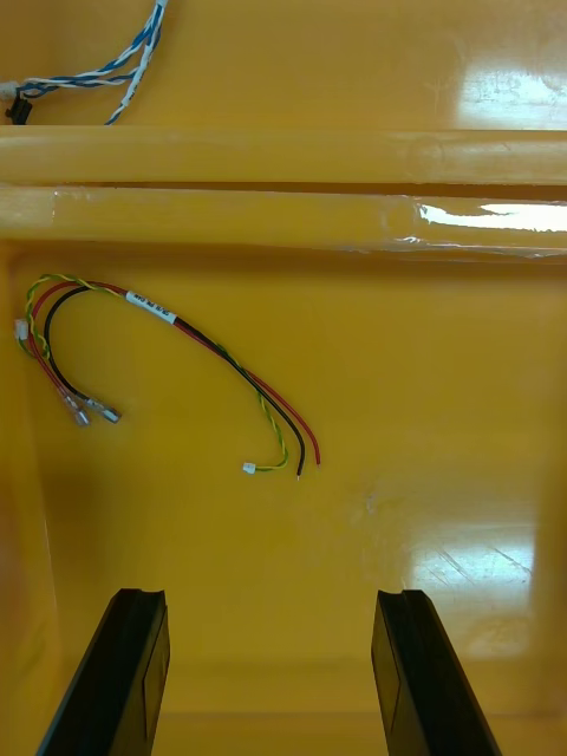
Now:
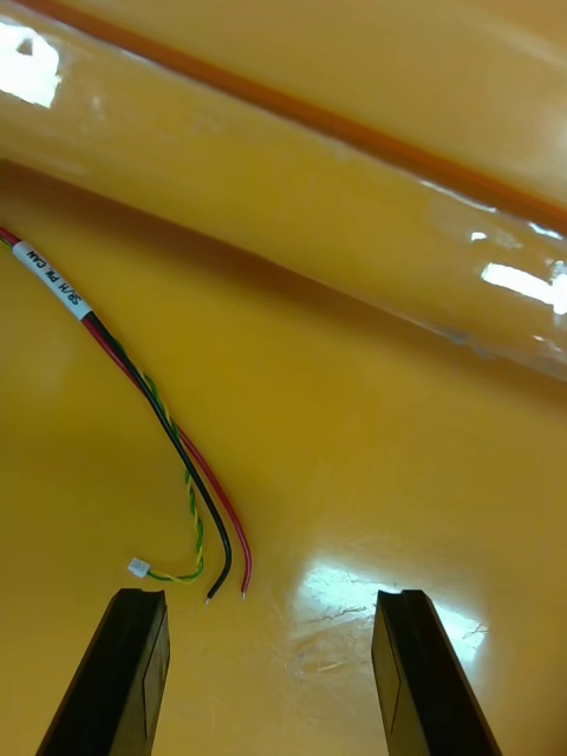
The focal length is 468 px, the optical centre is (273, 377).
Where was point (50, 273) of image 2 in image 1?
[148, 303]
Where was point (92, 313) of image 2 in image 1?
[178, 317]
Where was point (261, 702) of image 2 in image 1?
[356, 540]
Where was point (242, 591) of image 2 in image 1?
[317, 463]
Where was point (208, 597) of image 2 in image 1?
[297, 474]
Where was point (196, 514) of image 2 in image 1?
[273, 421]
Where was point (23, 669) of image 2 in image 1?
[198, 562]
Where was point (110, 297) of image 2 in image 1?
[185, 305]
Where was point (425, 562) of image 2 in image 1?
[426, 408]
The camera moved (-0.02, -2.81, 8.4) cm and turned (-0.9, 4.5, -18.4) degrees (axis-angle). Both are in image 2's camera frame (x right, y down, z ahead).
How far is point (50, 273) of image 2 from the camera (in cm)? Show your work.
In image 1: (148, 303)
Lens distortion: small
Without the rotation = (148, 303) rotated by (0.9, -4.5, 18.4) degrees = (140, 251)
Shift in x = 140 − 50 = 90 px
Pixels from centre = 140 − 273 = -133 px
Depth = (focal length × move right − pixels from centre × move ahead) ÷ shift = (468 × (-0.02) − (-133) × 8.4) ÷ 90 = (-9.36 − (-1117.2)) ÷ 90 = 1107.84 ÷ 90 = 12.3 cm
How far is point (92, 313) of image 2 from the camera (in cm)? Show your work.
In image 1: (178, 317)
Lens distortion: small
Without the rotation = (178, 317) rotated by (0.9, -4.5, 18.4) degrees = (165, 275)
Shift in x = 165 − 92 = 73 px
Pixels from centre = 165 − 273 = -108 px
Depth = (focal length × move right − pixels from centre × move ahead) ÷ shift = (468 × (-0.02) − (-108) × 8.4) ÷ 73 = (-9.36 − (-907.2)) ÷ 73 = 897.84 ÷ 73 = 12.3 cm
